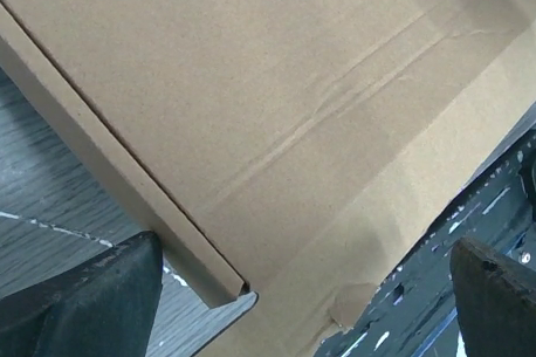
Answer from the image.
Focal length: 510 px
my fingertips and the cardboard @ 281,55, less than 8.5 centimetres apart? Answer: yes
